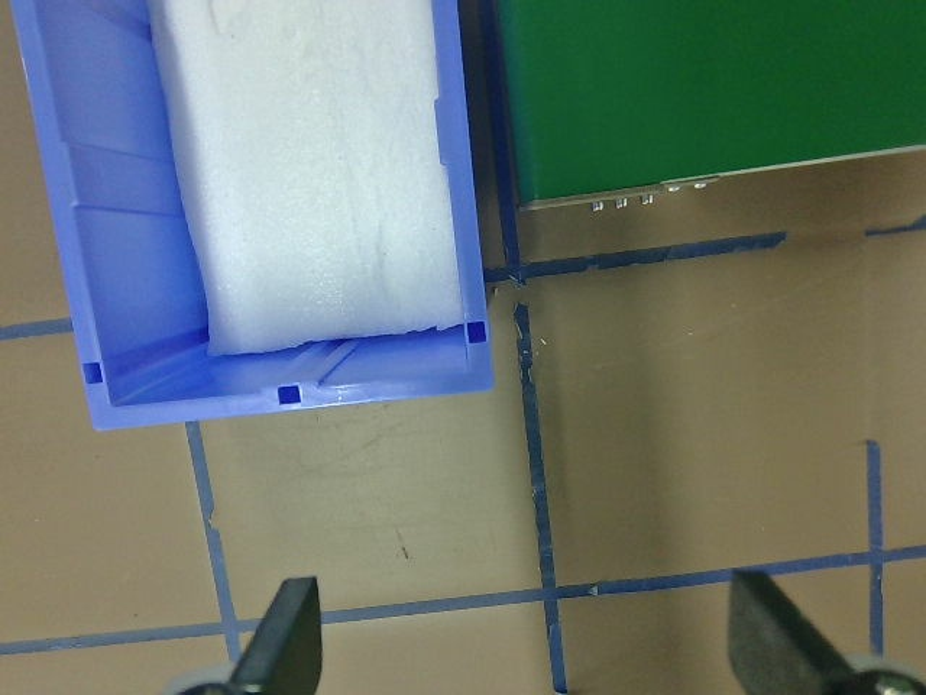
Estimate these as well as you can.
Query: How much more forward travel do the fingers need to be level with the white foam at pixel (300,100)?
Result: about 252 mm
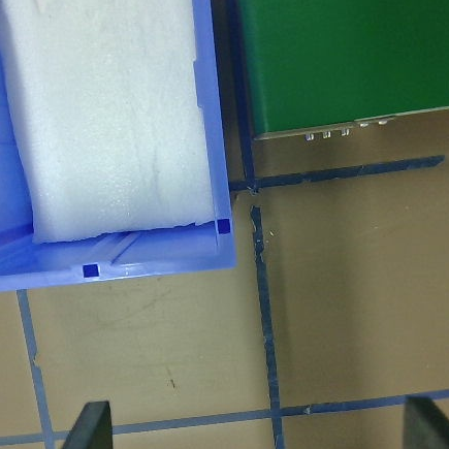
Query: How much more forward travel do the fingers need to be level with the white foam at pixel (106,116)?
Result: about 256 mm
